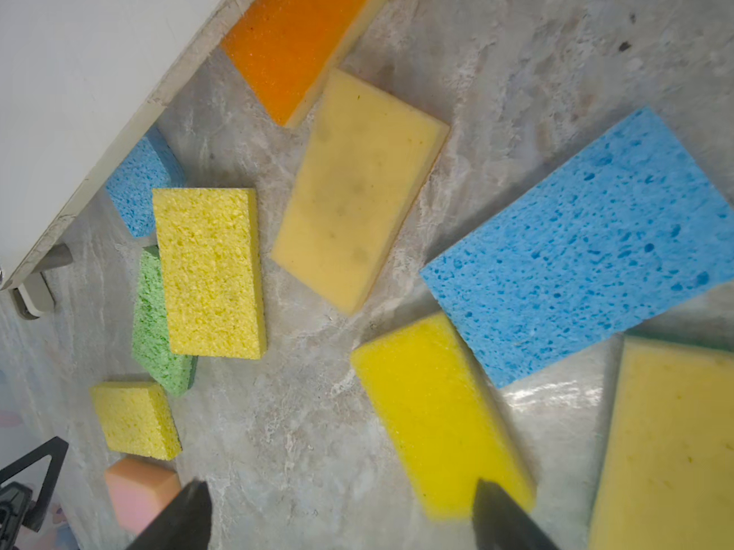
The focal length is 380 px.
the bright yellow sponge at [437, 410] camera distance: 22 centimeters
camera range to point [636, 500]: 19 centimeters
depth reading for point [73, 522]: 57 centimeters
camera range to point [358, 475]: 29 centimeters
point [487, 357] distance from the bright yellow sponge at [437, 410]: 4 centimeters
